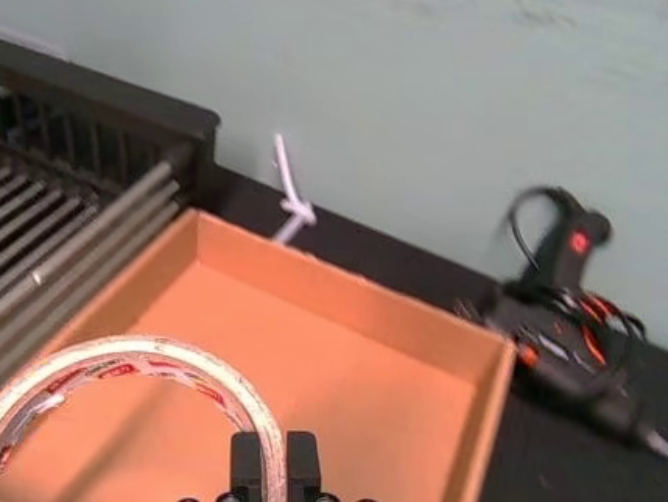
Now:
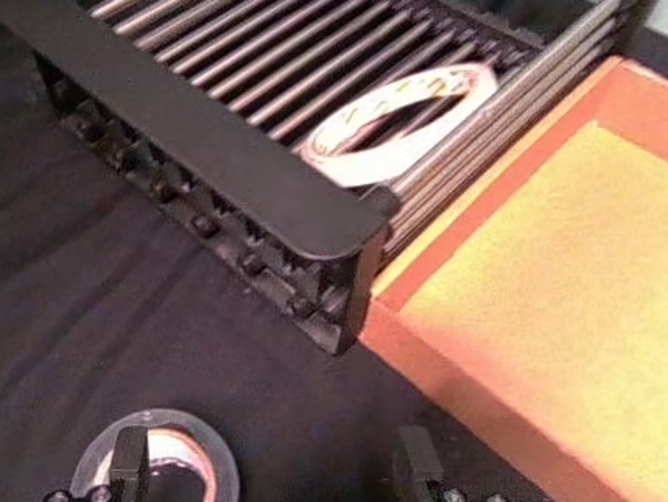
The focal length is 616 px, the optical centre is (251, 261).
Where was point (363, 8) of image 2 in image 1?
[1, 184]
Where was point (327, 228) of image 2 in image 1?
out of view
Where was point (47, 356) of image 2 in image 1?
out of view
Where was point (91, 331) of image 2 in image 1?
out of view
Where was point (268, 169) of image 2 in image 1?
out of view
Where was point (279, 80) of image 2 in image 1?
out of view
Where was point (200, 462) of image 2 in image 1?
out of view
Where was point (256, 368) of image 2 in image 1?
out of view
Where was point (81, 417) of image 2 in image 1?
out of view
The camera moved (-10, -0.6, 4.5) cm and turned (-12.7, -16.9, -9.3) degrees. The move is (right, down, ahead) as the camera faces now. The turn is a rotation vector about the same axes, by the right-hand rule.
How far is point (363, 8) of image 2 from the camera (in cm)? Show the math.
Same point in image 1: (1, 184)
Lens distortion: small
Corrected for the turn = (1, 184) rotated by (12.7, 16.9, 9.3) degrees = (213, 24)
Parallax in x = 213 - 363 = -150 px
Pixels from centre = 213 - 251 = -38 px
Depth = (focal length * move right - pixels from centre * move ahead) / parallax = (616 * (-10) - (-38) * 4.5) / (-150) = (-6160 - (-171)) / (-150) = -5989 / (-150) = 39.9 cm
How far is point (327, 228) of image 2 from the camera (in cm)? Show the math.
Same point in image 1: out of view, so can't triangulate
Depth ~ 19.6 cm
